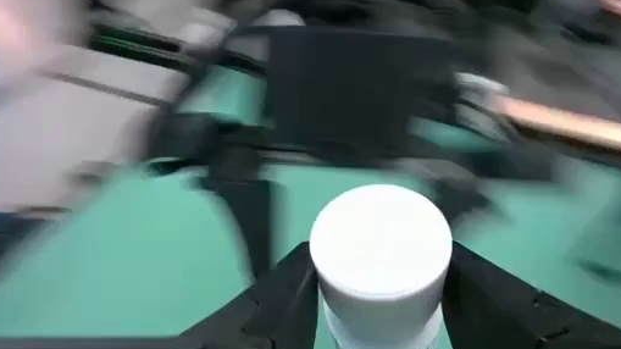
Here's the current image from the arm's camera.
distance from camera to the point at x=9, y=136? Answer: 1.846 m
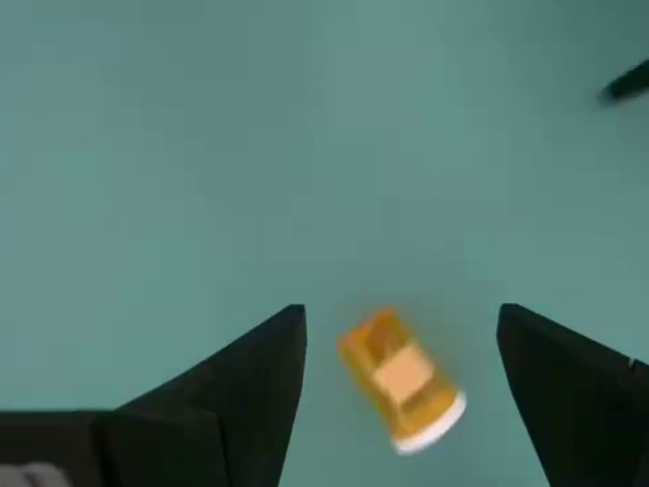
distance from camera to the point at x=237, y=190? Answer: 0.277 m
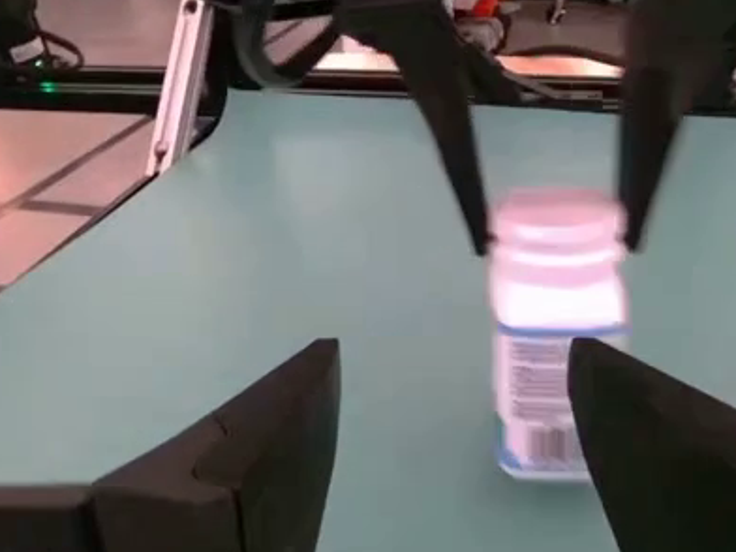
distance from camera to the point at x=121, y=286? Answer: 0.313 m
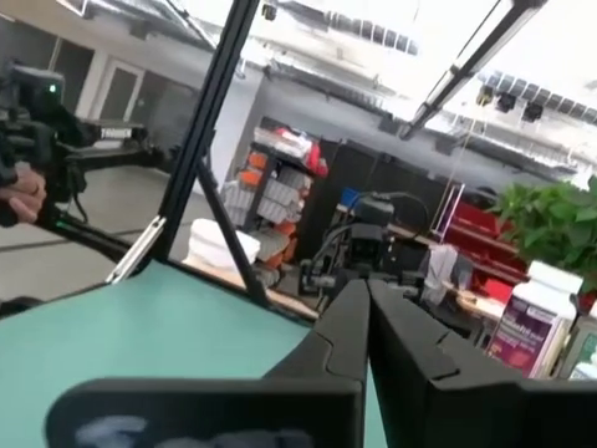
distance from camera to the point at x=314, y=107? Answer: 4.463 m
